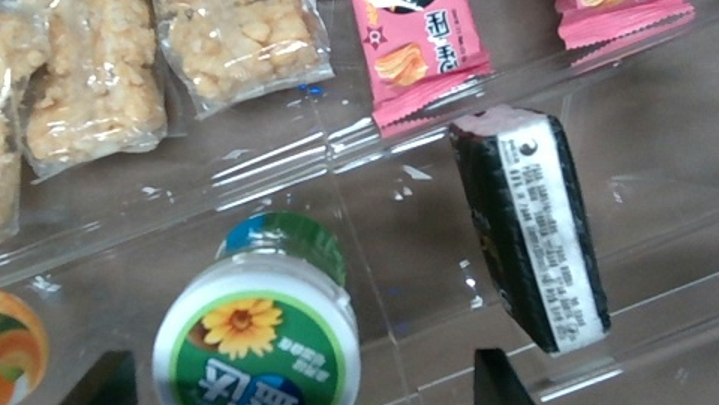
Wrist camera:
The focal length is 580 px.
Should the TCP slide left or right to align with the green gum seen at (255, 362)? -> left
